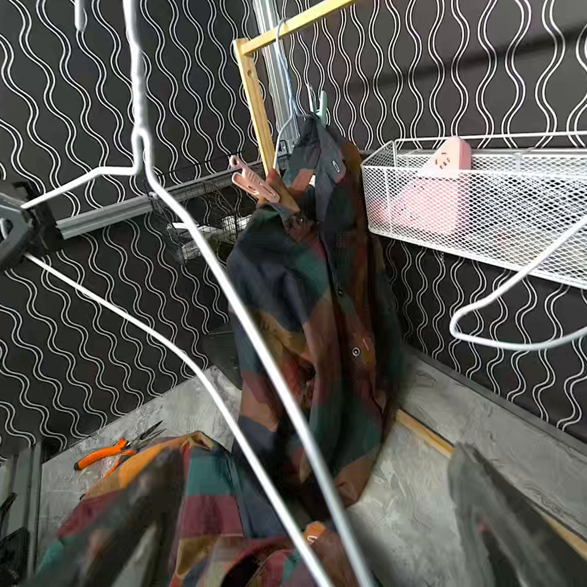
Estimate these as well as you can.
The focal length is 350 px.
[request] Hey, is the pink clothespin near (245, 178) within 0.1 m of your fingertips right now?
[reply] no
